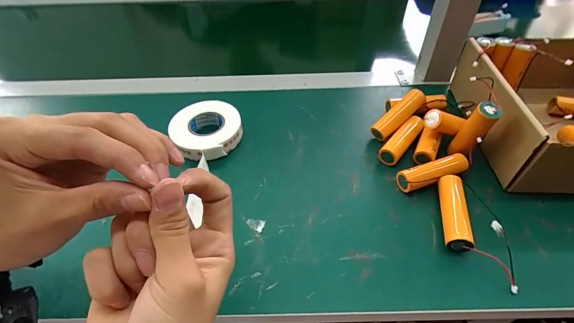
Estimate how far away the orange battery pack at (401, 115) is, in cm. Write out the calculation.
Opposite edges: (374, 136), (422, 92)
Real size ~ 7.7 cm
Apparent size = sqrt((422 - 374)**2 + (136 - 92)**2) = 65 px
Focal length ~ 320 px
Depth = focal length * real size / apparent size = 320 * 7.7 / 65 = 37.9 cm
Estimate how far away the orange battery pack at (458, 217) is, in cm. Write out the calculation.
Opposite edges: (446, 175), (462, 251)
Real size ~ 7.1 cm
Apparent size = sqrt((462 - 446)**2 + (251 - 175)**2) = 78 px
Depth = focal length * real size / apparent size = 320 * 7.1 / 78 = 29.1 cm
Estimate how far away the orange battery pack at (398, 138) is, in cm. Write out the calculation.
Opposite edges: (419, 116), (382, 163)
Real size ~ 6.7 cm
Apparent size = sqrt((419 - 382)**2 + (163 - 116)**2) = 60 px
Depth = focal length * real size / apparent size = 320 * 6.7 / 60 = 35.7 cm
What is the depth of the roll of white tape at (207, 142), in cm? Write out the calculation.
Opposite edges: (167, 130), (243, 130)
Real size ~ 8.8 cm
Apparent size = 243 - 167 = 76 px
Depth = focal length * real size / apparent size = 320 * 8.8 / 76 = 37.1 cm
